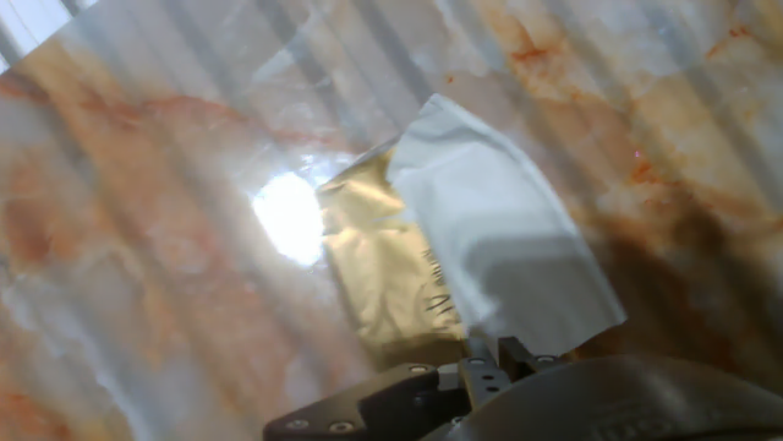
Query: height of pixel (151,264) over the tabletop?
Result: approx. 0.0 cm
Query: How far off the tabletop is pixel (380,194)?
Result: approx. 5.0 cm
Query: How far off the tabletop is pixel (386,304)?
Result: approx. 4.9 cm
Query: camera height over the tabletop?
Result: approx. 31.5 cm
